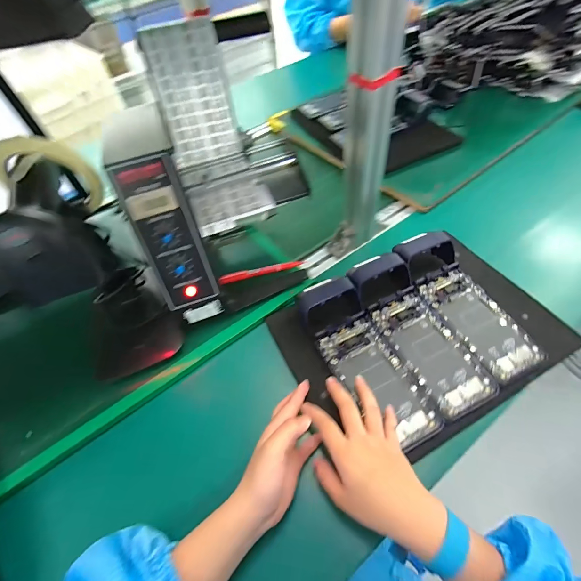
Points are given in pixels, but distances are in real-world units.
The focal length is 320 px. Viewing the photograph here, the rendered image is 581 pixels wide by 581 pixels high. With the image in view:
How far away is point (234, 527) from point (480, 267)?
18.09 inches

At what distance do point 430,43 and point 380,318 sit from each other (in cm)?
89.8

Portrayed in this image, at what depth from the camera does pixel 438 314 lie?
1.413 ft

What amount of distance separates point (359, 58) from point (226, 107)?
0.178 metres

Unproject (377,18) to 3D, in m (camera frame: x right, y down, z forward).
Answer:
(0.084, -0.263, 0.309)

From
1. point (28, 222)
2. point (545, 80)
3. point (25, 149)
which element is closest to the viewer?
point (28, 222)

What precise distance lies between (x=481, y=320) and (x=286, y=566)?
36.3 centimetres

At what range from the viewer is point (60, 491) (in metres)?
0.362

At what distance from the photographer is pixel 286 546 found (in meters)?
0.322

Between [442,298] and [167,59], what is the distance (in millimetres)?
457

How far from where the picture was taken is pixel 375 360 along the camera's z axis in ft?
1.313

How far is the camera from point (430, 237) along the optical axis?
1.540 feet

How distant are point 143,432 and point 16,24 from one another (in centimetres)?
163.2

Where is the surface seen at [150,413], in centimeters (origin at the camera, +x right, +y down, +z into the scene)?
(-19.5, 17.2, 44.7)

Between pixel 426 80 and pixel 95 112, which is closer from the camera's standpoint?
pixel 426 80

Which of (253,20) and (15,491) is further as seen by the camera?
(253,20)

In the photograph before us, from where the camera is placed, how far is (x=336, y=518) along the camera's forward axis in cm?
33.3

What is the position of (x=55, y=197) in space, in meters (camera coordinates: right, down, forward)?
(-0.237, -0.094, 0.323)

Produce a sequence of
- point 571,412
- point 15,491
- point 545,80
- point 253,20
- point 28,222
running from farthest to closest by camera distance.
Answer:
point 571,412
point 545,80
point 253,20
point 15,491
point 28,222

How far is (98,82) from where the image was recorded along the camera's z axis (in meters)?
1.116

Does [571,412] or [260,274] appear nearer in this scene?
[260,274]

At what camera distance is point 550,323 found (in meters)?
0.418

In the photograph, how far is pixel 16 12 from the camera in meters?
1.165
